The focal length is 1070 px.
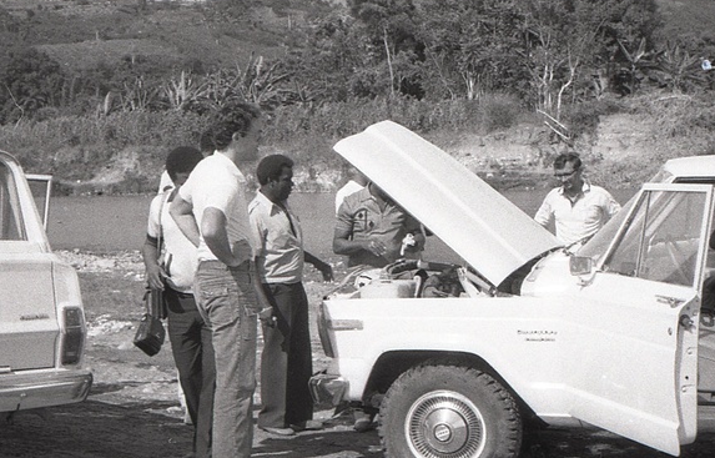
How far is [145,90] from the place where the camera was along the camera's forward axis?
57324 mm

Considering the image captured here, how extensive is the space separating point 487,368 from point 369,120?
40.2 meters

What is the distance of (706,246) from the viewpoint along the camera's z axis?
17.3ft

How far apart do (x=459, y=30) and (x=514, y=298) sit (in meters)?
41.5

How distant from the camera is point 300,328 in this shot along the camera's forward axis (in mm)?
7380

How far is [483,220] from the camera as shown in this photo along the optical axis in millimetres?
6289

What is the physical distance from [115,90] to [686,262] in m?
58.9

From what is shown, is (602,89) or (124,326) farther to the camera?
(602,89)

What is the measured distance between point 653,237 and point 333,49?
151 feet

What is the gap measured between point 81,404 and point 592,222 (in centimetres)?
430

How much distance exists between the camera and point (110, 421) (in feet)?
26.2

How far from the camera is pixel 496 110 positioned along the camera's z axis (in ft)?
132

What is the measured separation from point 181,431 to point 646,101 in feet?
106

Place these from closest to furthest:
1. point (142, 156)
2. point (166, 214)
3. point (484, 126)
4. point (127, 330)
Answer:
point (166, 214) < point (127, 330) < point (484, 126) < point (142, 156)

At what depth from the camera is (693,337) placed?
16.4 ft

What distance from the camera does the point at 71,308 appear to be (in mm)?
6115

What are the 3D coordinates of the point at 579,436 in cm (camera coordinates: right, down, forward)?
(149, 139, 719)

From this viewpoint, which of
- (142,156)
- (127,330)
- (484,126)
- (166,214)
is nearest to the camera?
(166,214)

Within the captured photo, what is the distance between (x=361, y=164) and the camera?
6379 millimetres

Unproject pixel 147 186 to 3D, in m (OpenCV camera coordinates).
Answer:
(-9.20, -1.87, 46.99)

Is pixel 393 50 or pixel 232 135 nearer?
pixel 232 135

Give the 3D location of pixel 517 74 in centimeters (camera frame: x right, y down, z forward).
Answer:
(657, -637, 4361)

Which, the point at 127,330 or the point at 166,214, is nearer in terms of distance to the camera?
the point at 166,214
